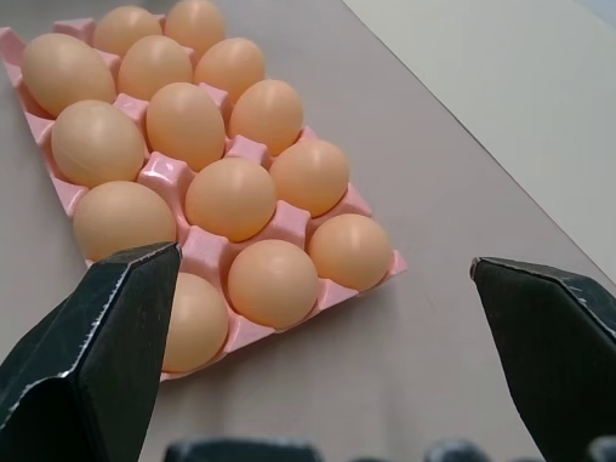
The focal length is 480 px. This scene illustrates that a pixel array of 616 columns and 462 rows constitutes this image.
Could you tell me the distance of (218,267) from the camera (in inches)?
8.18

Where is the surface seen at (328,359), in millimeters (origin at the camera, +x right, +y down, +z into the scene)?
(9, 60, 224)

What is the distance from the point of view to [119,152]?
215mm

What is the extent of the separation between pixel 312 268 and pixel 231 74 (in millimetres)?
139

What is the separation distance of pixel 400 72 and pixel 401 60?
0.070ft

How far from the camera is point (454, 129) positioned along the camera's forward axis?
14.89 inches

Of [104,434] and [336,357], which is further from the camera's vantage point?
[336,357]

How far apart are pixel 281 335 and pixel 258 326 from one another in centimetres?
3.4

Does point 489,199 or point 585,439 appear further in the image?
point 489,199

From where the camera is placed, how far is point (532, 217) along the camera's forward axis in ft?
1.08

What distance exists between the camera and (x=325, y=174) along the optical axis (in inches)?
9.56

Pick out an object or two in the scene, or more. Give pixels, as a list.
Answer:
- carton (18,39)

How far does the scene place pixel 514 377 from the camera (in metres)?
0.09

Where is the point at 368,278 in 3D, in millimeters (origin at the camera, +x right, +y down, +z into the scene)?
(28, 22, 224)

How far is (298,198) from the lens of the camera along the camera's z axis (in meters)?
0.24

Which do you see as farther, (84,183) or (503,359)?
(84,183)

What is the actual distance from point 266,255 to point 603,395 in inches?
6.00

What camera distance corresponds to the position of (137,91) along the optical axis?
0.844 ft
